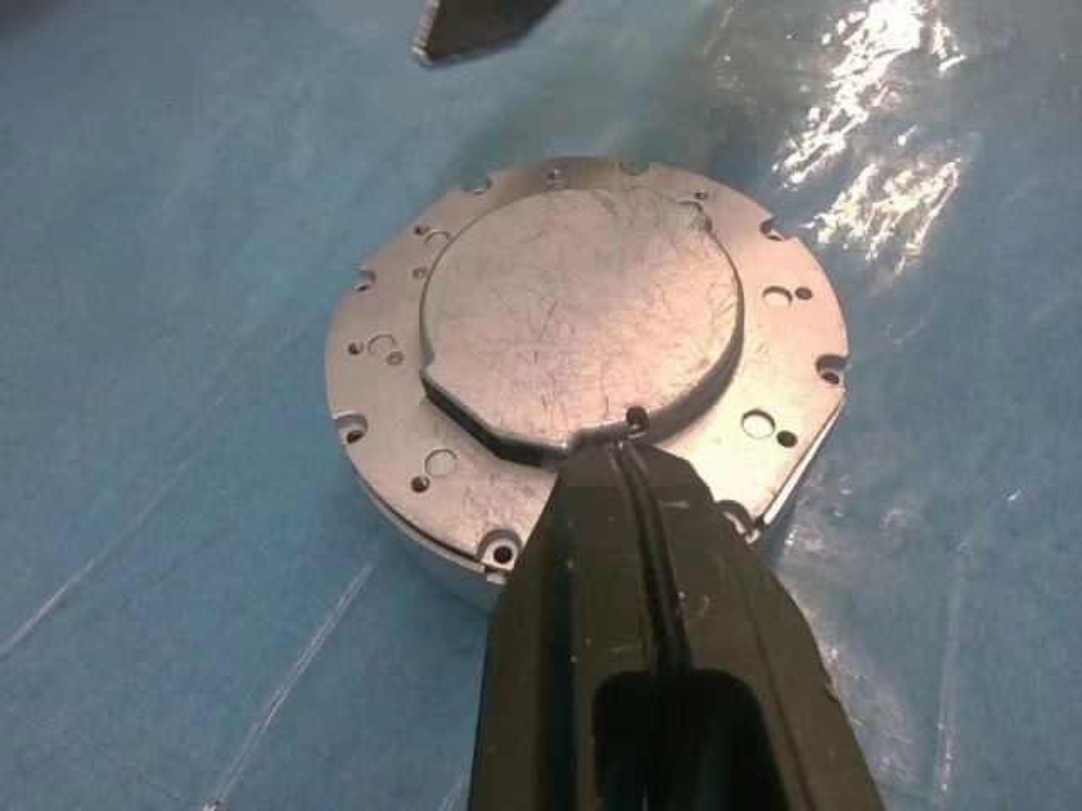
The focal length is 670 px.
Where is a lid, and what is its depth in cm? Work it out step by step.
Position in the image: (584, 323)
Endpoints: (334, 421), (837, 307)
Apparent size = √((837 - 334)² + (421 - 307)²) = 516 px
Physical size ≈ 9.6 cm
Distance = focal length · physical size / apparent size = 670 · 9.6 / 516 = 12.5 cm
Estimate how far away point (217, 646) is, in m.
0.135
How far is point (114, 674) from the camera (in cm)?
13.4
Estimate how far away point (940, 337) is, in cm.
16.1
